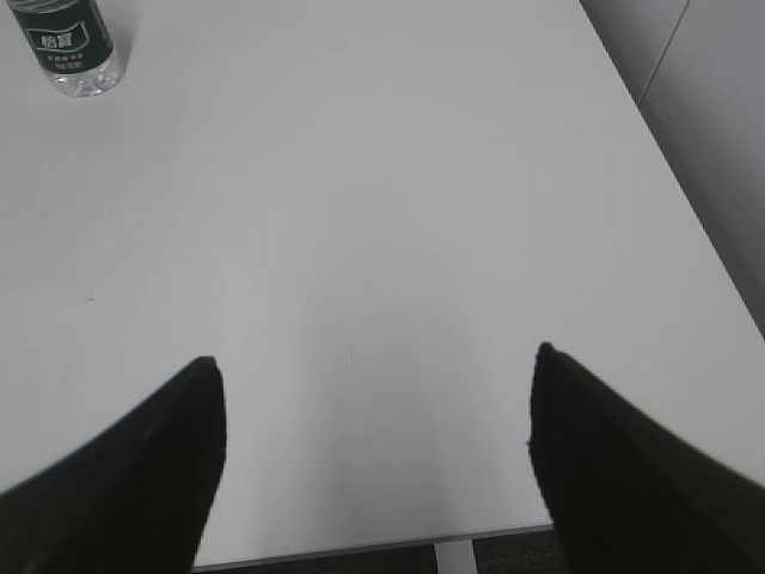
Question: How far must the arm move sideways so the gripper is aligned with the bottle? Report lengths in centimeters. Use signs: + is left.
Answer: +22.9

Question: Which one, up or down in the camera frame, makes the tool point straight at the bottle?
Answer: up

